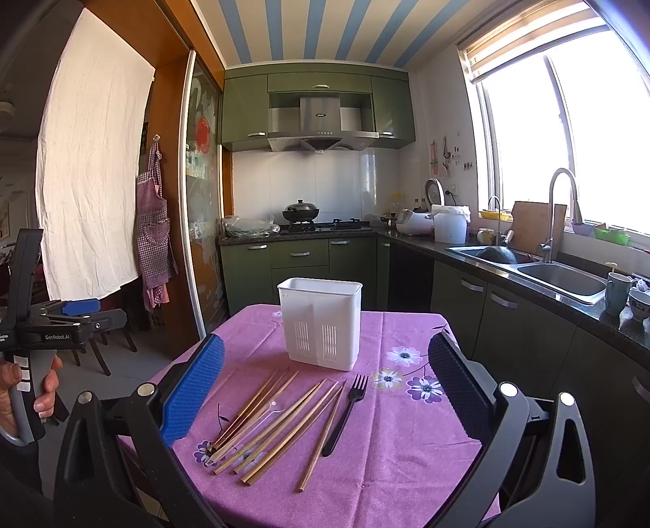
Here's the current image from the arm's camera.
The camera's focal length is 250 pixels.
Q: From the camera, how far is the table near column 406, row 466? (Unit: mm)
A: Depth: 223 mm.
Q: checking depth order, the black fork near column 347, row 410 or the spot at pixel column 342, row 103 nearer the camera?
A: The black fork near column 347, row 410 is closest.
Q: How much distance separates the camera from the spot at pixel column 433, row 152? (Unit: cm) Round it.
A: Close to 186 cm.
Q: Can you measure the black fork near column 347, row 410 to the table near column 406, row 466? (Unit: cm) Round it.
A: The distance is about 13 cm.
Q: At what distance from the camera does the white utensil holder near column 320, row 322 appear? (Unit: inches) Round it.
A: Depth: 17 in.
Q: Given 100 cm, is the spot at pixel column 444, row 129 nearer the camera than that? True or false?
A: false
